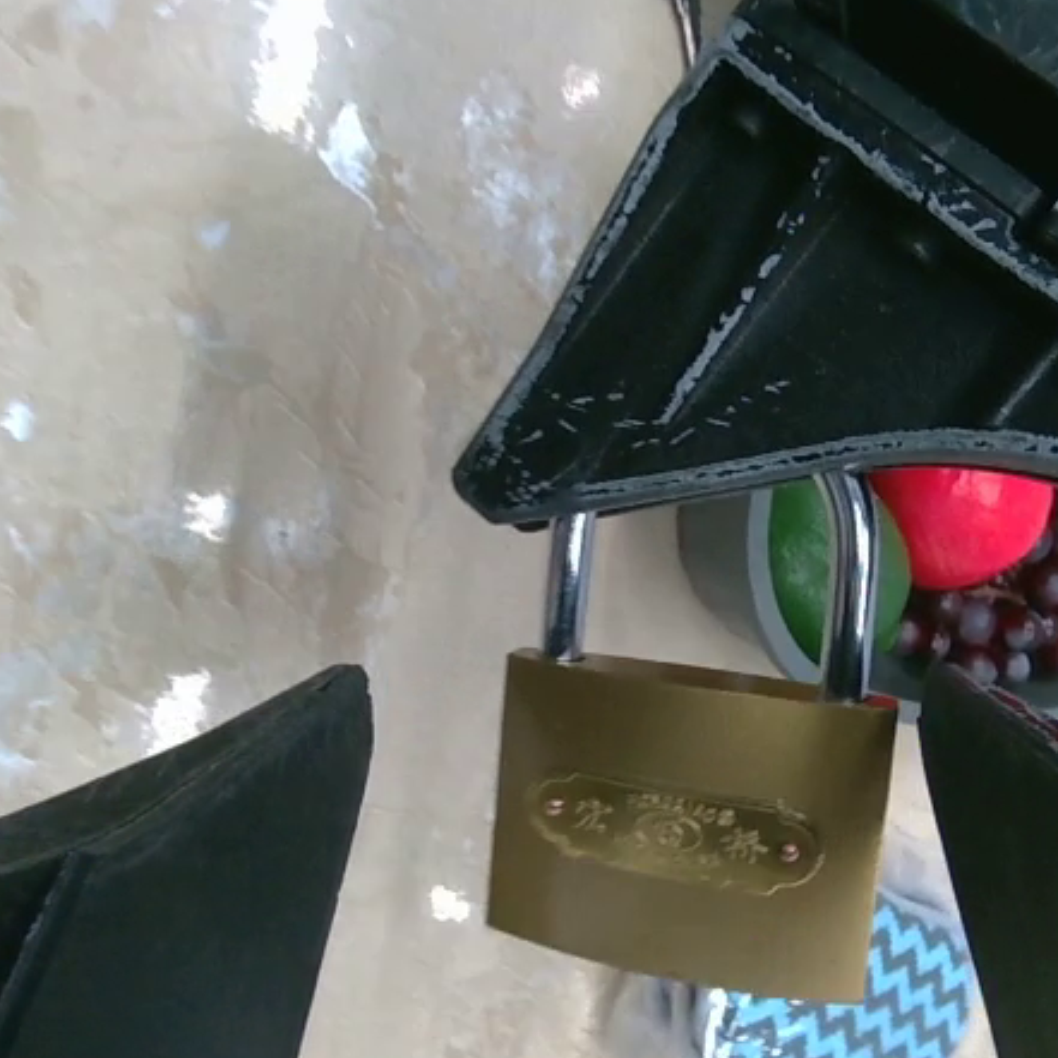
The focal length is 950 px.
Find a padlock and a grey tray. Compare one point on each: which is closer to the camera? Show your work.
Padlock: at (689, 814), depth ≈ 15.2 cm
Grey tray: at (720, 533), depth ≈ 31.3 cm
Comparison: 15.2 < 31.3
Closer: padlock
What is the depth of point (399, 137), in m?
0.282
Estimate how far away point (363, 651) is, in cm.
28.9
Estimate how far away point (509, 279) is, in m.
0.306
